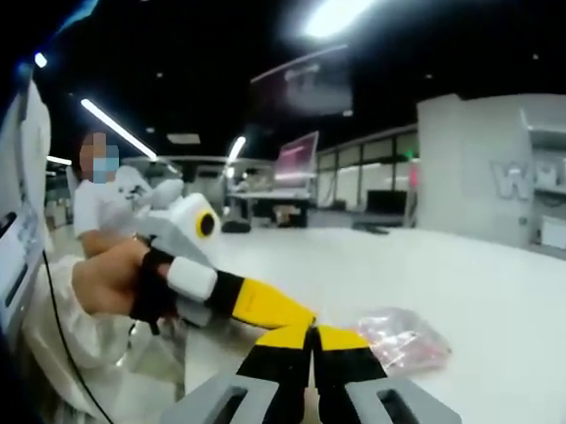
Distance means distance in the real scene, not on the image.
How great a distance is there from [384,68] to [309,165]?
2.589 meters

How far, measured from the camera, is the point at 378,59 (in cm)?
196.4

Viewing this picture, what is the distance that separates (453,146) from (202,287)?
3188 mm

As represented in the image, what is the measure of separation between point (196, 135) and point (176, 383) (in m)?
5.348

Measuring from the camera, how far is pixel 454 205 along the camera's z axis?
2.065 meters

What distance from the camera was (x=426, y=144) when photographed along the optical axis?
2394mm

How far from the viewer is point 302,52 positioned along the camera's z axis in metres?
2.125

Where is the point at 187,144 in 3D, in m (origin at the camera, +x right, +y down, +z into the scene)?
(-2.766, -1.950, 5.304)

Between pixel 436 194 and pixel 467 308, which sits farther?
pixel 436 194

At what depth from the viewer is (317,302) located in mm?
217

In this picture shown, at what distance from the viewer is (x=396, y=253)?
455mm

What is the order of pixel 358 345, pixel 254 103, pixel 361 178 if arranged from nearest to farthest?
pixel 358 345 → pixel 254 103 → pixel 361 178

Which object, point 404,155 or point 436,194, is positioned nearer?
point 436,194

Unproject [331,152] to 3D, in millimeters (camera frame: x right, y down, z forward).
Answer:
(1233, -1568, 5177)

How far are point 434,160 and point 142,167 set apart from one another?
6.975 metres

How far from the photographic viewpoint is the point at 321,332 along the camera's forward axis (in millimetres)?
94

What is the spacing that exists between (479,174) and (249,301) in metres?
3.035

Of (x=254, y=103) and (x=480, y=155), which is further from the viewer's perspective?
(x=480, y=155)

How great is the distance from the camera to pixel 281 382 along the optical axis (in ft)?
0.183

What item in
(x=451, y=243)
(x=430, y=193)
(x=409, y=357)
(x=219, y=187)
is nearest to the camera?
(x=409, y=357)

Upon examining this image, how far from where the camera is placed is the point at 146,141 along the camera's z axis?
4800 mm

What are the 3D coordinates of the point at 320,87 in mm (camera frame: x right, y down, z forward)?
(135, -502, 718)

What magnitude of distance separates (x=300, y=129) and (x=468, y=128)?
8.886 feet
